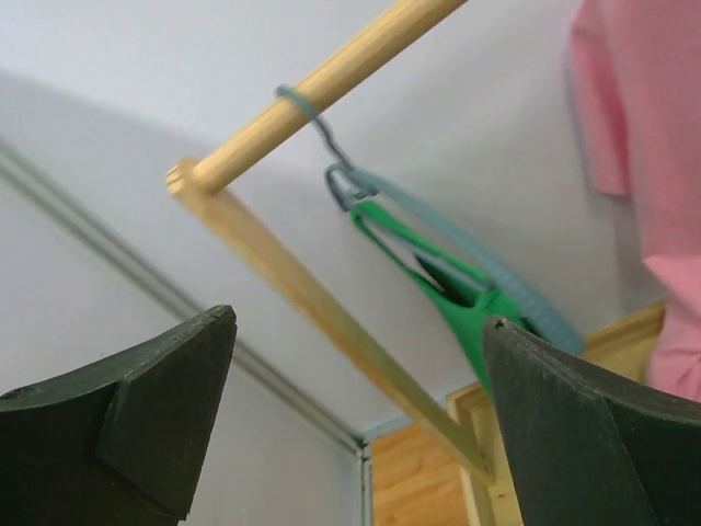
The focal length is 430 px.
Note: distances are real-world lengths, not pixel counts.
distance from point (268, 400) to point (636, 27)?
0.686 metres

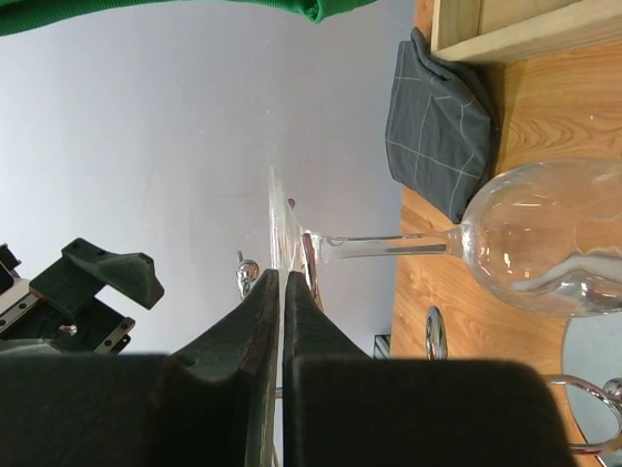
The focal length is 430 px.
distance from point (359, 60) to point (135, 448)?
0.729 metres

